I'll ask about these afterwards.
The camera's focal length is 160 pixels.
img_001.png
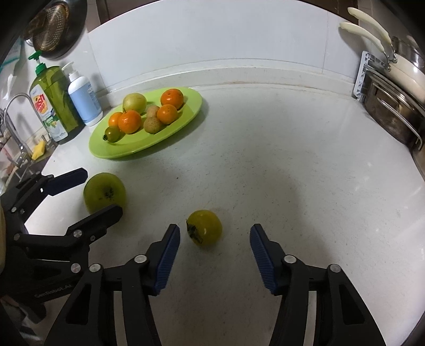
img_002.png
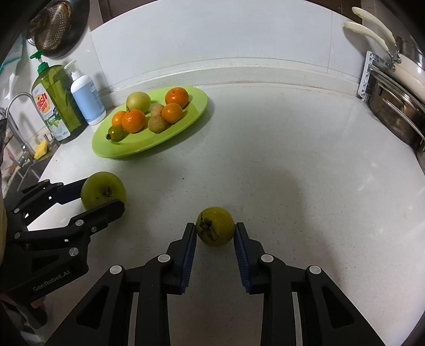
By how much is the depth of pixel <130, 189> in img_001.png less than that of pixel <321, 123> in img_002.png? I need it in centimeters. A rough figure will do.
4 cm.
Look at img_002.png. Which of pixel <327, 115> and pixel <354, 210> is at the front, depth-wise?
Pixel <354, 210>.
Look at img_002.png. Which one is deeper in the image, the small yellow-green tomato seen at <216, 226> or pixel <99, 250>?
Pixel <99, 250>.
